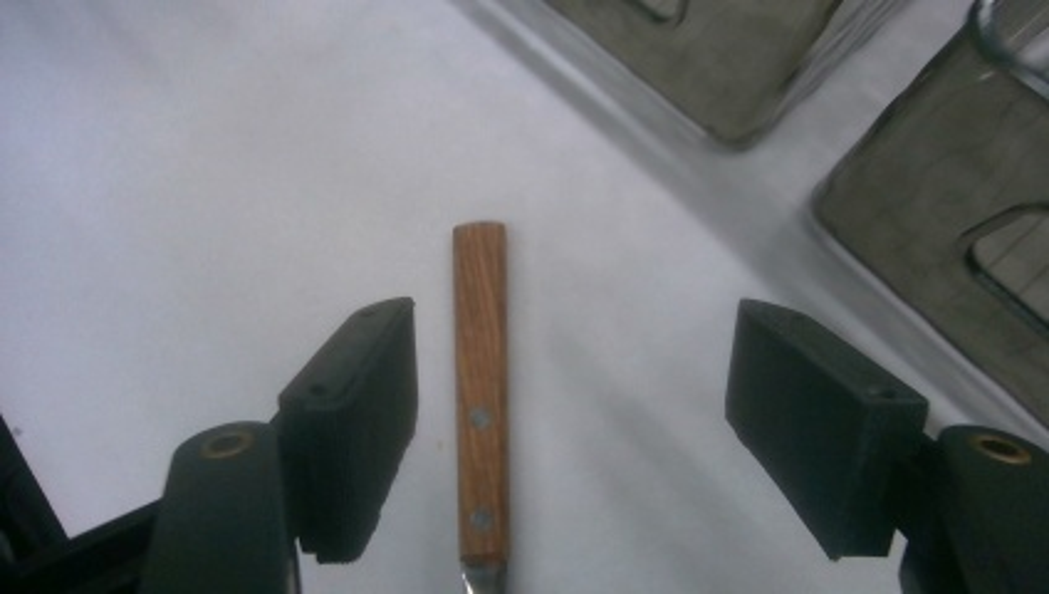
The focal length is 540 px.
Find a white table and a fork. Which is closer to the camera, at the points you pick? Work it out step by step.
White table: pixel (186, 149), depth ≈ 20.1 cm
Fork: pixel (481, 399), depth ≈ 15.4 cm
Depths: 15.4 < 20.1
Closer: fork
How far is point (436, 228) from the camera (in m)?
0.183
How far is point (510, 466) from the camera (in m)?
0.160
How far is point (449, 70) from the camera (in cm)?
19.8
